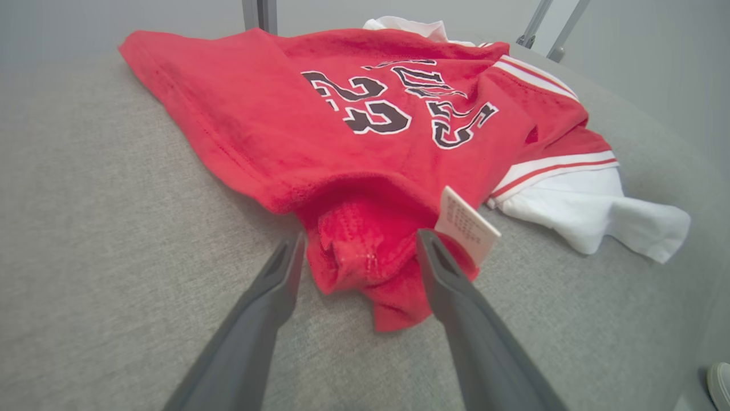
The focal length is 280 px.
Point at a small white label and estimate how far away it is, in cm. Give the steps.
Location: (468, 226)
Opposite edges: (441, 207), (490, 251)
Size in pixels = sqrt((490 - 441)^2 + (251 - 207)^2) = 66 px
Physical size: about 2.4 cm
Distance = focal length * physical size / size in pixels = 280 * 2.4 / 66 = 10.2 cm
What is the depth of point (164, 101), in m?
0.181
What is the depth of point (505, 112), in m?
0.187
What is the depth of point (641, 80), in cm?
78.8
